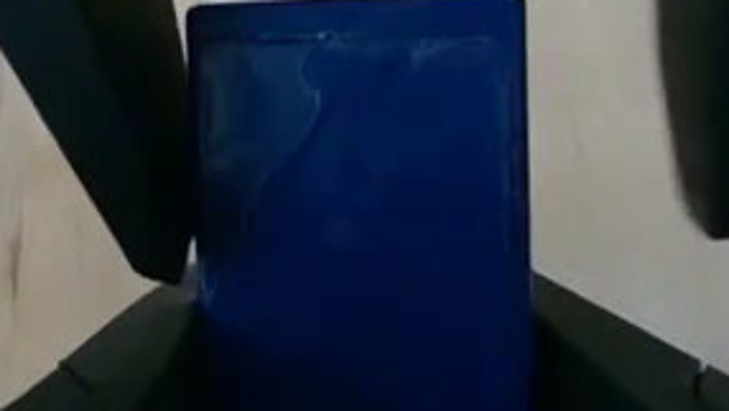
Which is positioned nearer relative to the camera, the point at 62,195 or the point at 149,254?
the point at 149,254

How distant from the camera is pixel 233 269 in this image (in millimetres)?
84

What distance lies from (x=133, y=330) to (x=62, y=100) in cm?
2.4

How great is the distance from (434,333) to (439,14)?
3.1 cm

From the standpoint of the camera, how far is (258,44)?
83mm

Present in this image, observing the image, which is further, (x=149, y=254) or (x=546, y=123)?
(x=546, y=123)

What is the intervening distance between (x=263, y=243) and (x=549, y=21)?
13.0 cm

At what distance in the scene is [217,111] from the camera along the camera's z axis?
0.274 ft

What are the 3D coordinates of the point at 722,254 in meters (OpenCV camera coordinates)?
(0.071, 0.009, 0.173)

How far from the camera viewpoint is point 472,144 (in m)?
0.082

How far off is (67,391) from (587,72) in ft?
0.486

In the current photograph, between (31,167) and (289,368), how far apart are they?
11.7 cm

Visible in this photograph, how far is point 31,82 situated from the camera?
0.074 m

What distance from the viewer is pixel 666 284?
0.171 meters

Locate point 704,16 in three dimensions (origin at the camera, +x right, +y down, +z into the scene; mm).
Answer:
(29, -16, 74)

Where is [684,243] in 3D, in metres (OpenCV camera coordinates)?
(0.064, 0.007, 0.174)

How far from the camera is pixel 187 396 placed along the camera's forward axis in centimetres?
7.7

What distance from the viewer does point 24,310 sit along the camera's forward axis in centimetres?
16.6

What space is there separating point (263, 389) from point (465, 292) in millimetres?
23

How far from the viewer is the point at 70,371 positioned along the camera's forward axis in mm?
72

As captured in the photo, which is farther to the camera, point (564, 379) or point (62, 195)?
point (62, 195)
